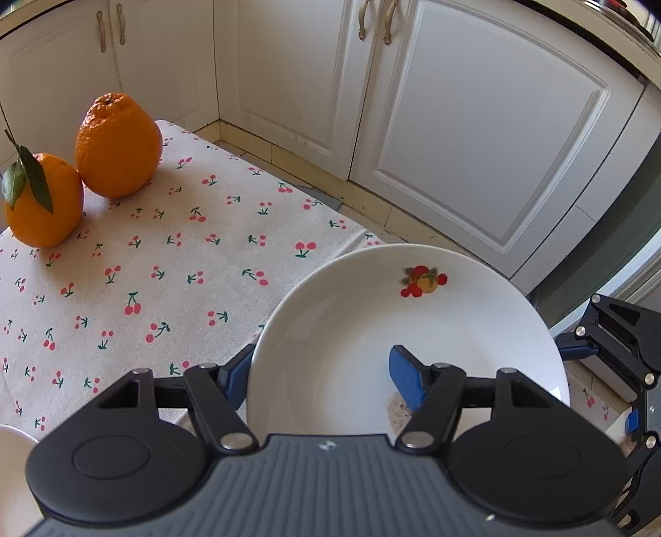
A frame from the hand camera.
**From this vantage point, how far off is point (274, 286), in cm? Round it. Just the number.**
19

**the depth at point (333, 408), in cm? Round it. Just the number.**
14

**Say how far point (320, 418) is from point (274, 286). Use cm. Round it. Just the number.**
9

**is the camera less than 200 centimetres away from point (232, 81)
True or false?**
true

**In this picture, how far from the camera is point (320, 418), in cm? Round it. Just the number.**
14

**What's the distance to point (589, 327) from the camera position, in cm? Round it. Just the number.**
14

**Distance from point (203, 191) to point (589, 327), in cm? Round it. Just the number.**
31

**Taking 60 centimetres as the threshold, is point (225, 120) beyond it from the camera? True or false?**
true

